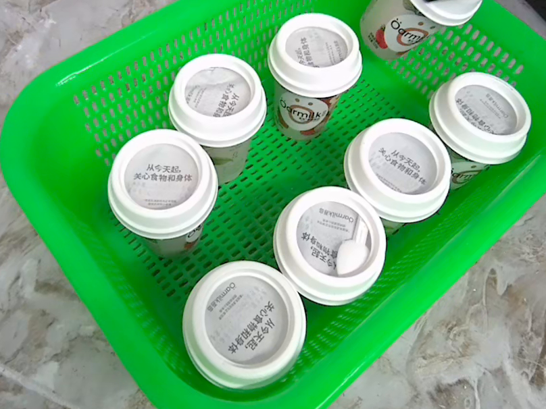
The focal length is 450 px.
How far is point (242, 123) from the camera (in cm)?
31.6
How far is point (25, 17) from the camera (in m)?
0.46
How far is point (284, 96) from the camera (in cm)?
36.4
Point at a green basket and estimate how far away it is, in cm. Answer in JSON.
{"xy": [100, 97], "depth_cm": 33.2}
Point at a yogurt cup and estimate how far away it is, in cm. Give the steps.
Location: (163, 185)
Edges: (134, 233), (195, 141)
Size in pixels = sqrt((195 - 134)**2 + (233 - 141)**2) = 110 px
Real size ~ 7.0 cm
Distance from the camera = focal length * real size / size in pixels = 450 * 7.0 / 110 = 28.6 cm
